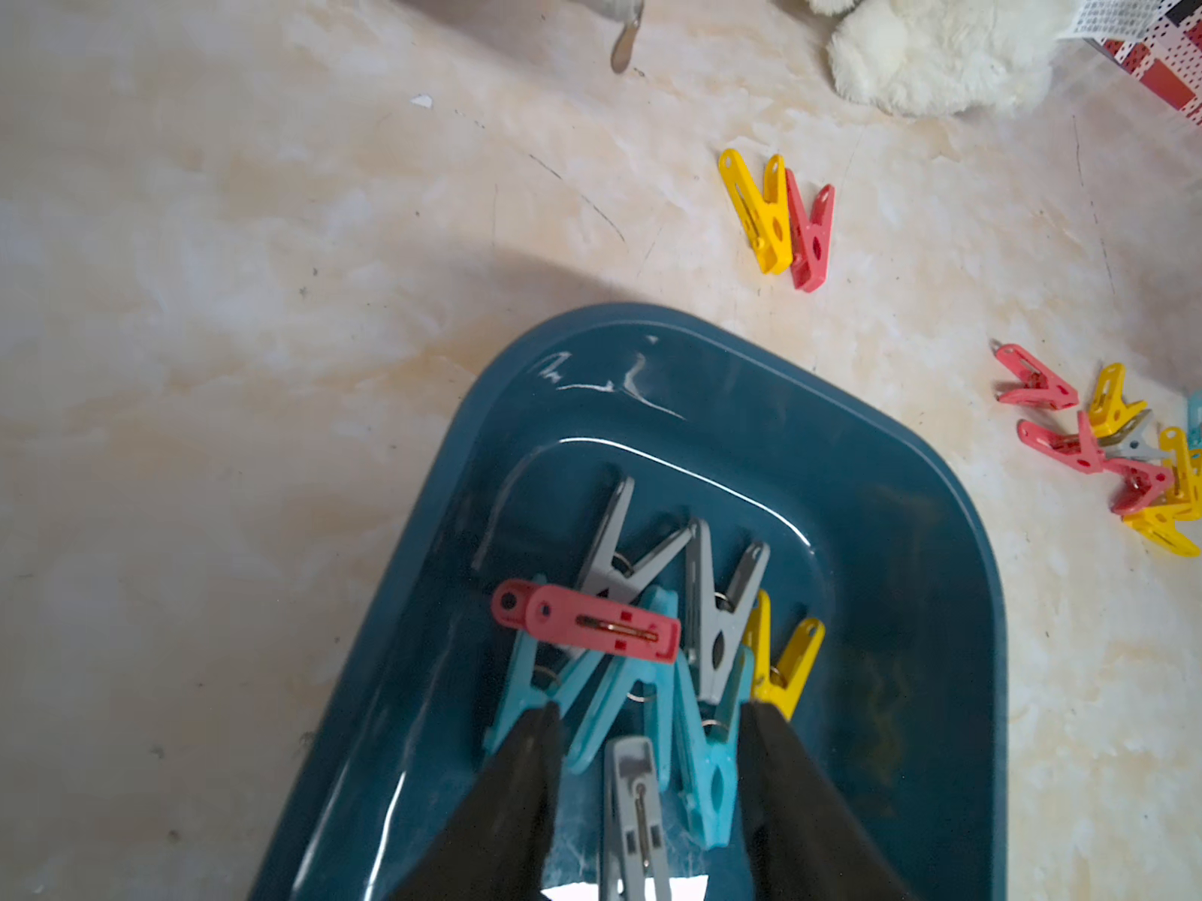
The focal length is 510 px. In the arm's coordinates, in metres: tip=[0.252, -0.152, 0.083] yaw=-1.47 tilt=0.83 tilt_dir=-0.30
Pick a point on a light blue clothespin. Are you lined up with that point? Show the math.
Light blue clothespin: at (626, 670)
Where the gripper would land if it went straight down: (565, 684)
Offset right in the image: about 0.018 m
Offset up in the image: about 0.003 m
Image right, in the arm's axes = (cos(yaw), sin(yaw)) = (cos(-1.47), sin(-1.47)) = (0.101, -0.995)
Image up, in the arm's axes = (-sin(yaw), cos(yaw)) = (0.995, 0.101)
Move = offset right * image right + offset up * image up = 0.018 * (0.101, -0.995) + 0.003 * (0.995, 0.101) = (0.005, -0.018) m
Target = tip + move = (0.252, -0.152) + (0.005, -0.018) = (0.257, -0.170) m
Distance to move = sqrt(0.005^2 + (-0.018)^2) = 0.019 m
Lined up (within 0.02 m)? 0.019 < 0.02, so yes
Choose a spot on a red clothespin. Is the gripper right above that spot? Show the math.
Red clothespin: at (571, 617)
Where the gripper would land if it went straight down: (565, 684)
Offset right in the image: about -0.005 m
Offset up in the image: about 0.019 m
Image right, in the arm's axes = (cos(yaw), sin(yaw)) = (cos(-1.47), sin(-1.47)) = (0.101, -0.995)
Image up, in the arm's axes = (-sin(yaw), cos(yaw)) = (0.995, 0.101)
Move = offset right * image right + offset up * image up = -0.005 * (0.101, -0.995) + 0.019 * (0.995, 0.101) = (0.018, 0.007) m
Target = tip + move = (0.252, -0.152) + (0.018, 0.007) = (0.270, -0.145) m
Distance to move = sqrt(0.018^2 + 0.007^2) = 0.019 m
Lined up (within 0.02 m)? 0.019 < 0.02, so yes
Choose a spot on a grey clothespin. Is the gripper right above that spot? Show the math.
Grey clothespin: at (635, 849)
Where the gripper would land if it went straight down: (565, 684)
Offset right in the image: about 0.020 m
Offset up in the image: about -0.039 m
Image right, in the arm's axes = (cos(yaw), sin(yaw)) = (cos(-1.47), sin(-1.47)) = (0.101, -0.995)
Image up, in the arm's axes = (-sin(yaw), cos(yaw)) = (0.995, 0.101)
Move = offset right * image right + offset up * image up = 0.020 * (0.101, -0.995) + (-0.039) * (0.995, 0.101) = (-0.037, -0.024) m
Target = tip + move = (0.252, -0.152) + (-0.037, -0.024) = (0.215, -0.176) m
Distance to move = sqrt((-0.037)^2 + (-0.024)^2) = 0.044 m
Lined up (within 0.02 m)? 0.044 >= 0.02, so no
